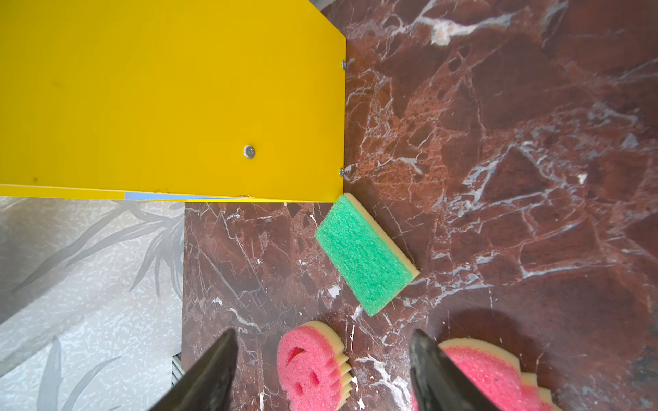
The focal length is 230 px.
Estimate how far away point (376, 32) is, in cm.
27.3
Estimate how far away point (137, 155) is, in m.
0.139
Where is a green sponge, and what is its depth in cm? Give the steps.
Location: (375, 269)
Edges: (326, 216), (395, 295)
Span in pixels = sqrt((395 - 326)^2 + (295 - 216)^2) = 105 px
True span ≈ 11.3 cm
Depth = focal length * true span / span in pixels = 230 * 11.3 / 105 = 24.8 cm
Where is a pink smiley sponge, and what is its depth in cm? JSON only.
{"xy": [314, 369], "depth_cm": 27.9}
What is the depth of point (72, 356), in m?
0.552
